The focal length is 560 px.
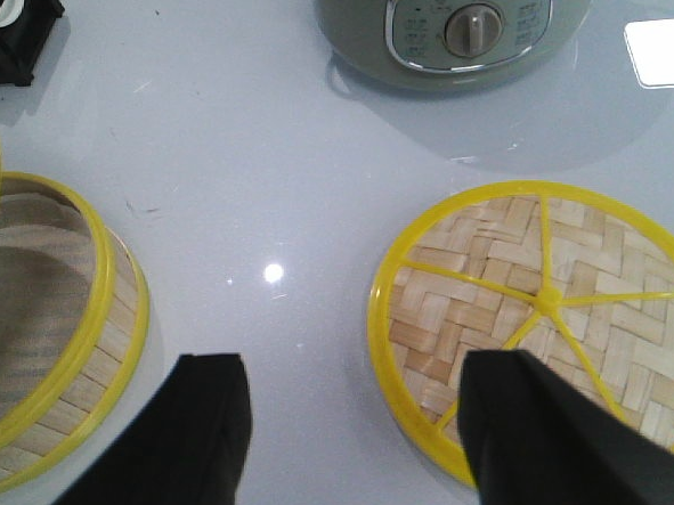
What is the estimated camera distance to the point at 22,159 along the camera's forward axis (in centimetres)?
51.7

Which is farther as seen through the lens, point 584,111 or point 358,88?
point 358,88

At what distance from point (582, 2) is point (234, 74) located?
0.31 meters

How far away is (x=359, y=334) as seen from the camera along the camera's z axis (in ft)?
1.28

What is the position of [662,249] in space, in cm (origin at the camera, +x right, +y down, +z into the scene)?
(21.3, -0.2, 37.0)

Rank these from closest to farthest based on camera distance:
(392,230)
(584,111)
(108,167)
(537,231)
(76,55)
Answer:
1. (537,231)
2. (392,230)
3. (584,111)
4. (108,167)
5. (76,55)

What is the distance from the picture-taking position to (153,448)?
0.252 feet

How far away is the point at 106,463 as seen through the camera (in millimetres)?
75

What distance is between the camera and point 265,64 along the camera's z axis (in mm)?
540

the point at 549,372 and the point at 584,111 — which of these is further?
the point at 584,111

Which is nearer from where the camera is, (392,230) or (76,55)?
(392,230)

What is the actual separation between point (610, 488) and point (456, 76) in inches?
16.30

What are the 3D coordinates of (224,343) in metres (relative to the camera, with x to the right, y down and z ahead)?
(-0.080, 0.064, 0.399)

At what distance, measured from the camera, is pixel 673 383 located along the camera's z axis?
323 millimetres

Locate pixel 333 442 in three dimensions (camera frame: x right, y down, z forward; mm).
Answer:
(-2, 119, 356)

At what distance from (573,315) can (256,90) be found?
343 millimetres

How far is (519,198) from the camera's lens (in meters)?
0.40

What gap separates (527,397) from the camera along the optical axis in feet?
0.29

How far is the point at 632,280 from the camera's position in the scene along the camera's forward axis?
0.35m

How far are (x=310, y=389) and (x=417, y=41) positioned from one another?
0.860 feet

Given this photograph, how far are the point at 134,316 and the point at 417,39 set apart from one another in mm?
285

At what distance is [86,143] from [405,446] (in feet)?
1.27

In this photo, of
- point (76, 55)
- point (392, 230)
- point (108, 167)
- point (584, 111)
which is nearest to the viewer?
point (392, 230)
